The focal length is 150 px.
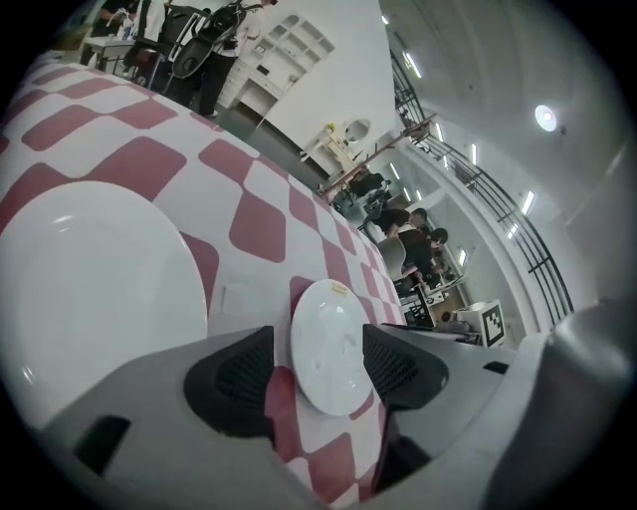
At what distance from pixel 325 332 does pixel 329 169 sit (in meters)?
3.961

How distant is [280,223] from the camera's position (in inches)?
7.32

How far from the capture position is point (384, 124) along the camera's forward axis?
257.2 centimetres

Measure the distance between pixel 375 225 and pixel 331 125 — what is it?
2.277 metres

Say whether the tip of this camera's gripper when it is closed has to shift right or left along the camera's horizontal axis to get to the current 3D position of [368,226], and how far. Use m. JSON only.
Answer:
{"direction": "right", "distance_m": 0.739}

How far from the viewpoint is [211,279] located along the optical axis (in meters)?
0.096

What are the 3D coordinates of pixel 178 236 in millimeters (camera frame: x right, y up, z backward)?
(-92, 12, -78)

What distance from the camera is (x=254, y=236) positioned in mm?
145

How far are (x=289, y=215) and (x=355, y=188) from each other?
4199 millimetres

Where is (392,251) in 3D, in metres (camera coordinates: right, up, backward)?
(0.743, 0.027, -1.417)

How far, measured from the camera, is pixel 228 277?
10.7cm

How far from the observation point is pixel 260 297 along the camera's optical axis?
121 millimetres

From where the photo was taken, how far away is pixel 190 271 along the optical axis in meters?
0.077

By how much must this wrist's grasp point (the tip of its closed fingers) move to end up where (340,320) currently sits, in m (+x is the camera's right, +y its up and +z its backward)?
(0.020, -0.030, -0.070)

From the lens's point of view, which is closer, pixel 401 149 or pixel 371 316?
pixel 371 316

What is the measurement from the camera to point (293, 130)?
2518mm

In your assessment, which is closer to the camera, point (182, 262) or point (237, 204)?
point (182, 262)

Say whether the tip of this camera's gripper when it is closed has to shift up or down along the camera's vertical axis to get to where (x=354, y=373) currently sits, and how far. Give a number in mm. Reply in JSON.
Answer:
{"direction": "down", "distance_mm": 90}

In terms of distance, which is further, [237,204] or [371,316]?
[371,316]

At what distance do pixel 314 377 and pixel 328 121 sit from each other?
364.8cm

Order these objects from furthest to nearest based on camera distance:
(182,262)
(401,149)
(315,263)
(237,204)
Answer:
(401,149)
(315,263)
(237,204)
(182,262)

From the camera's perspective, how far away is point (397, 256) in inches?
53.87

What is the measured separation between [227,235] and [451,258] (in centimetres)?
422.0

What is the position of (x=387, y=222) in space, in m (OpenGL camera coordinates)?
(0.995, 0.455, -2.028)

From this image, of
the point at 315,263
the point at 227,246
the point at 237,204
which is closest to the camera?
the point at 227,246

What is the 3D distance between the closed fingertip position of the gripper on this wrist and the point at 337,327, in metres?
0.071

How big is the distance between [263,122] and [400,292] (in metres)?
4.084
